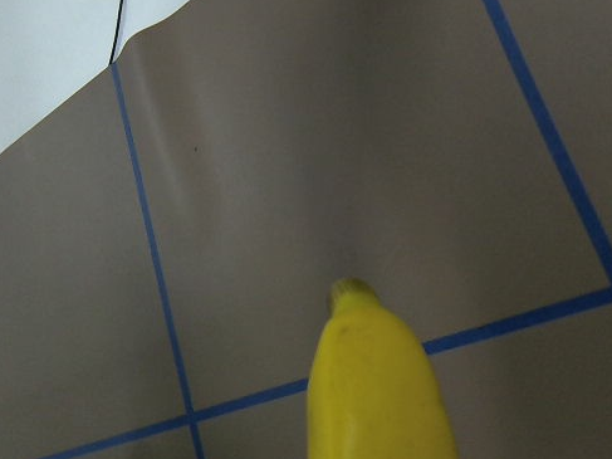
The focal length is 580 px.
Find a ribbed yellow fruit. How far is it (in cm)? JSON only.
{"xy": [382, 453], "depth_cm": 12.1}
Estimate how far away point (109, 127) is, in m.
0.653
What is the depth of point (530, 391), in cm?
38.9
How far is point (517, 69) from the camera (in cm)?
40.8
